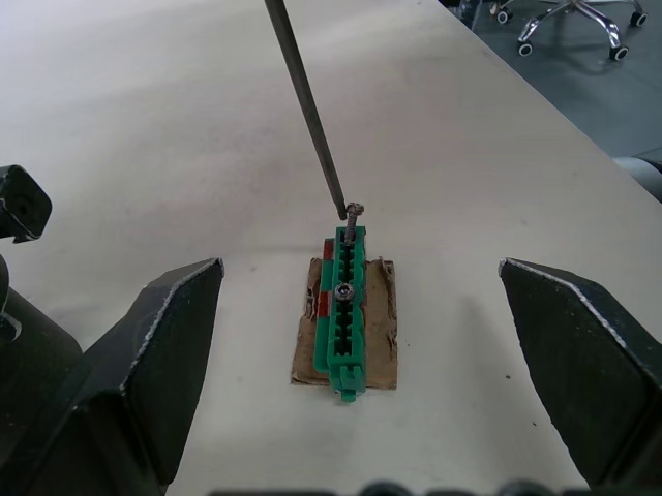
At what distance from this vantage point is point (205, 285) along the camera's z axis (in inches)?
3.53

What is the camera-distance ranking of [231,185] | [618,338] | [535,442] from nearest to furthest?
[618,338] → [535,442] → [231,185]

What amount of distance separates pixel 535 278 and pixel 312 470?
0.069m

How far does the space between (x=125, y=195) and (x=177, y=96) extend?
0.267 ft

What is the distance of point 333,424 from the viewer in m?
0.105

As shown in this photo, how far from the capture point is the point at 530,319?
8.8 centimetres

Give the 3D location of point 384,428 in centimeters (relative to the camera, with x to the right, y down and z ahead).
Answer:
(1.5, 4.7, 10.3)

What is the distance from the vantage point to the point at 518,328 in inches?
3.65

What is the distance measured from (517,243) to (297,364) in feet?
0.265

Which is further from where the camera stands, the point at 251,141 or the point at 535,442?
the point at 251,141

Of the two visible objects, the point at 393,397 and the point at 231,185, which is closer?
the point at 393,397

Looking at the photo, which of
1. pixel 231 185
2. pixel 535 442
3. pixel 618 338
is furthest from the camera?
pixel 231 185

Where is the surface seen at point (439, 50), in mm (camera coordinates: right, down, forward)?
(64, -110, 229)

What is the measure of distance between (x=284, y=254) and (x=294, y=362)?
0.133 feet

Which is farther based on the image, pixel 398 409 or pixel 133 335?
pixel 398 409

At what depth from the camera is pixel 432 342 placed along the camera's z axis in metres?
0.116

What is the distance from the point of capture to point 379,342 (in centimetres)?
11.4

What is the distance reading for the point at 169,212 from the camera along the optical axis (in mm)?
164

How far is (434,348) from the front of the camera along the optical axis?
0.115m

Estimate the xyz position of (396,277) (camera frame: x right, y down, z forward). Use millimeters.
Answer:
(22, 11, 132)

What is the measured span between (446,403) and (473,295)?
0.114 feet

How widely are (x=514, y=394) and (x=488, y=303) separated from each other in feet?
0.090

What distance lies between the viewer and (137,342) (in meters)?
0.062
